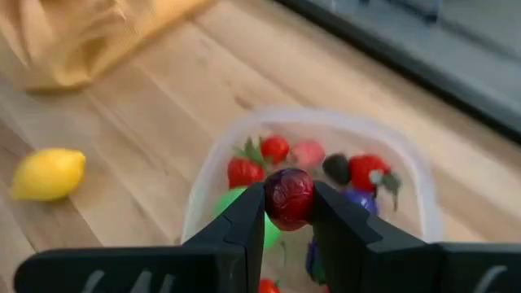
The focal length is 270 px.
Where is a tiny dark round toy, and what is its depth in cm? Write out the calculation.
Pixel: (335, 165)
Endpoints: (333, 154), (338, 183)
Apparent span = √((338 - 333)² + (183 - 154)²) = 29 px
Real span ≈ 2.4 cm
Depth = focal length · real span / apparent span = 270 · 2.4 / 29 = 22.3 cm
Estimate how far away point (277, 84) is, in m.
0.29
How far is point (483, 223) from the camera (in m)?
0.22
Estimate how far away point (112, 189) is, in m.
0.25
